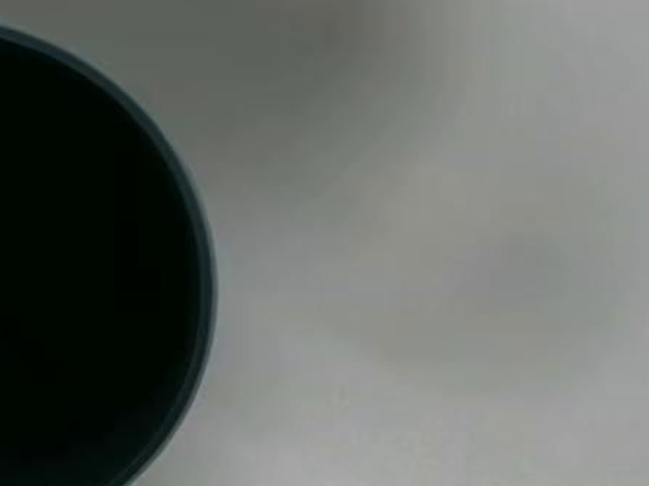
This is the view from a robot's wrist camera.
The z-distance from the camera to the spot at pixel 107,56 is 24 cm.
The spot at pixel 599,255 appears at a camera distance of 26 cm.
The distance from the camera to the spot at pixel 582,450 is 26 cm.
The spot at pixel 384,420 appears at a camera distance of 25 cm.
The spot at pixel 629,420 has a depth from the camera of 27 cm.
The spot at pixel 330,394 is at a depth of 25 cm.
